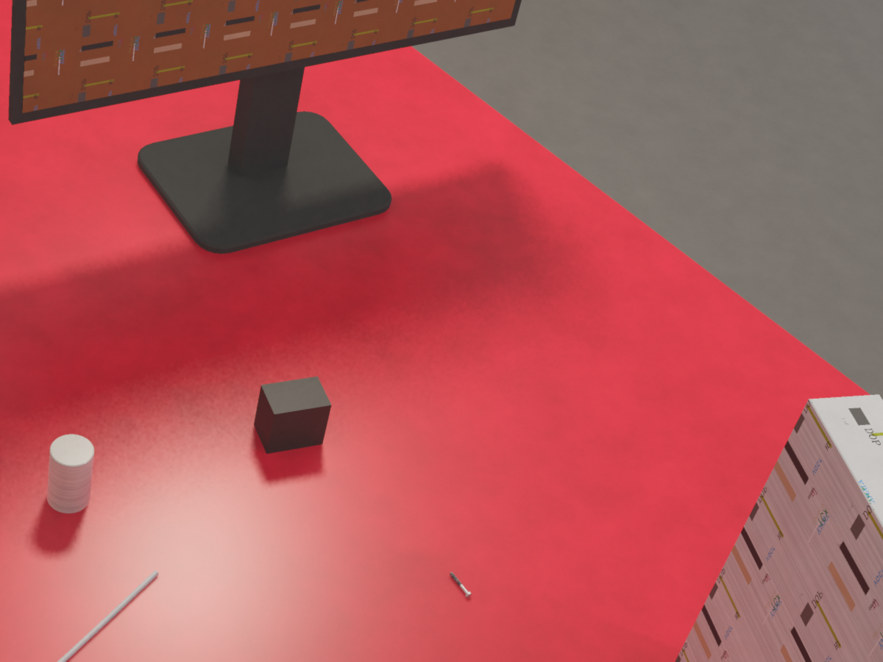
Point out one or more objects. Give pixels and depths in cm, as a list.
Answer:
- monitor (221, 43): 149.1 cm
- block (292, 414): 136.8 cm

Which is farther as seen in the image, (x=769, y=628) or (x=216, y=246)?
(x=216, y=246)

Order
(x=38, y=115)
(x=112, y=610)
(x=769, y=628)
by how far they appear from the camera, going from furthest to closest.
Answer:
(x=38, y=115) → (x=112, y=610) → (x=769, y=628)

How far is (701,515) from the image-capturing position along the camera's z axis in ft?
4.738

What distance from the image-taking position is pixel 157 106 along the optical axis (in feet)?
5.617

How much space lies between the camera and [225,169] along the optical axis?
64.68 inches

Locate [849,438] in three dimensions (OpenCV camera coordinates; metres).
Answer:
(0.267, 0.070, 1.075)

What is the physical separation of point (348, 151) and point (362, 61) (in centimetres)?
18.6

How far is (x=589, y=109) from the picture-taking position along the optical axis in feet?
11.026

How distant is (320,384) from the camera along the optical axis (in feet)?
4.578

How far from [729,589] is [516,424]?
1.064 ft

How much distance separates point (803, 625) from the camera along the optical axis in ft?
3.654

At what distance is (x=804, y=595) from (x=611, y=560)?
0.292 meters

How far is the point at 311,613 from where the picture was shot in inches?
50.42

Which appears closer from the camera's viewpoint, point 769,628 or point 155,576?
point 769,628

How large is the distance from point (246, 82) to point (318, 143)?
15.0 centimetres

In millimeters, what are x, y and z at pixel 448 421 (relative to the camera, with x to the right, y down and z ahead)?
(6, 81, 1464)

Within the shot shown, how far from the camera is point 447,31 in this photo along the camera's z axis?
1.652m
